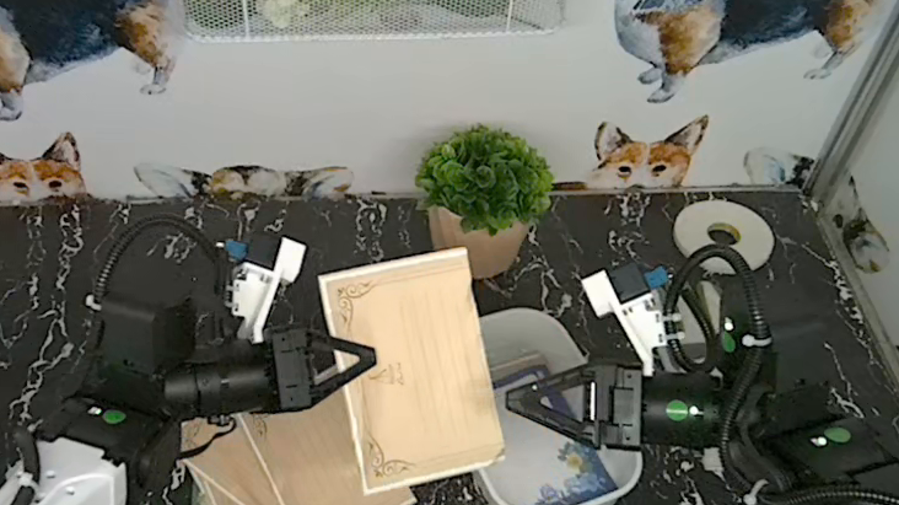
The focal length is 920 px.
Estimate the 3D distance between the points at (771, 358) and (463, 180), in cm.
46.0
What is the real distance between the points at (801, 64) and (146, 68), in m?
0.800
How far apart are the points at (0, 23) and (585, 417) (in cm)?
79.7
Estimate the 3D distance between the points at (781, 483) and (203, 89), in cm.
81.3
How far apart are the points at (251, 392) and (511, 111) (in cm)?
62.5
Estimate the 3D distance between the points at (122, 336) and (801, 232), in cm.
95.2
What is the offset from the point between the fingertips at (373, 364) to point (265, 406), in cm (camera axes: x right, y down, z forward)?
-8.5, 2.7, -5.6
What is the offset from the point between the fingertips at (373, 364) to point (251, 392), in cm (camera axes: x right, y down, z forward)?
-9.5, 1.5, -6.5
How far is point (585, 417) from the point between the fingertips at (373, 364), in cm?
18.0
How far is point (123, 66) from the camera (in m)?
1.110
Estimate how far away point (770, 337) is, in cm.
62.0
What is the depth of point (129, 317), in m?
0.622
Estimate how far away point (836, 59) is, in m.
1.125
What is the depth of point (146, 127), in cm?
116.0
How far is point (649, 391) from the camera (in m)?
0.692
